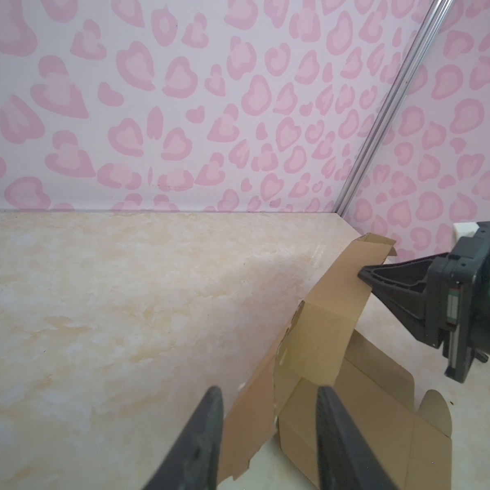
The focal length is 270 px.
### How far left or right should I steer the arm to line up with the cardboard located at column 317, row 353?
Right 4.4cm.

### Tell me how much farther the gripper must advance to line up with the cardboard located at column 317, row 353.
10.7cm.

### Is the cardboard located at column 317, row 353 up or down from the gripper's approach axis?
Down.

